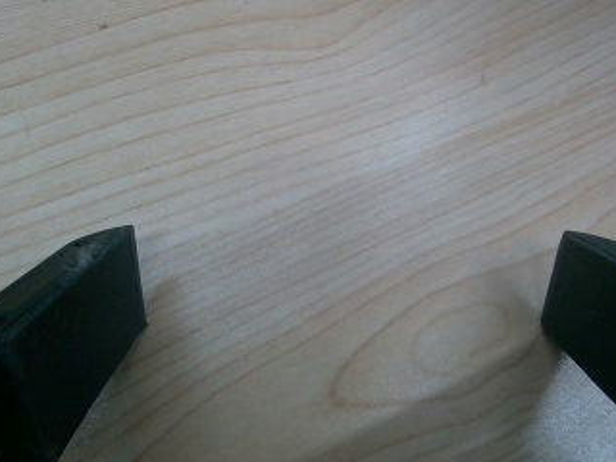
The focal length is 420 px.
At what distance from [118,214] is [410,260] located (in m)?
0.075

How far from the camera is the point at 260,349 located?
94 mm

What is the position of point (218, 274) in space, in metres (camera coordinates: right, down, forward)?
(-0.022, 0.010, 0.101)

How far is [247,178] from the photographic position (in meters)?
0.112

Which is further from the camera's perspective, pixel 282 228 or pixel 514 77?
pixel 514 77

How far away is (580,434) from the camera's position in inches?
3.44

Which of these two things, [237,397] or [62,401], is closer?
[62,401]

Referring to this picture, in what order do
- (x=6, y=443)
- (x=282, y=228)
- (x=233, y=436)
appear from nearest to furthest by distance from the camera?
(x=6, y=443) → (x=233, y=436) → (x=282, y=228)

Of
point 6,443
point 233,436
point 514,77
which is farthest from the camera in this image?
point 514,77

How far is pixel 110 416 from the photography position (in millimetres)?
88

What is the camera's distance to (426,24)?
138 millimetres

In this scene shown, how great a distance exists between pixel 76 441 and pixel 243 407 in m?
0.035

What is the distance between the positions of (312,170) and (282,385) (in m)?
0.056

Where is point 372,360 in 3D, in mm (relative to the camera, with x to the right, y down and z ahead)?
(14, 29, 93)

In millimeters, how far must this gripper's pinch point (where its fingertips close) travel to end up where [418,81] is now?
60

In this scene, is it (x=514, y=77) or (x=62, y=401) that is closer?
(x=62, y=401)

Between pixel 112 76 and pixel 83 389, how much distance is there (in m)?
0.097

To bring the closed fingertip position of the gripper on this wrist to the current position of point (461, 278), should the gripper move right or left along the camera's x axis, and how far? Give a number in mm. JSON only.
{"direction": "right", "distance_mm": 29}

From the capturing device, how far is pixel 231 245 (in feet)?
0.342

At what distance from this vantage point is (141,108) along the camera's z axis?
0.400ft

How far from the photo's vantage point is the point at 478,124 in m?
0.121

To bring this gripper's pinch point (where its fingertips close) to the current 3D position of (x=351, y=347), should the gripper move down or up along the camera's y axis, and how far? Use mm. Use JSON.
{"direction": "down", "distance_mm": 19}

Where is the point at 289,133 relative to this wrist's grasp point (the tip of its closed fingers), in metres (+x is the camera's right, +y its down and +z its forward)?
(-0.014, -0.035, 0.005)

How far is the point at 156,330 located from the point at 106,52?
9.1 centimetres

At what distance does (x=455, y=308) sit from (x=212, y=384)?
2.28 inches

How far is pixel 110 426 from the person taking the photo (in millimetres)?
87

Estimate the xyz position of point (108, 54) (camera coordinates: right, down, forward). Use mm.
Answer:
(-63, -55, 130)
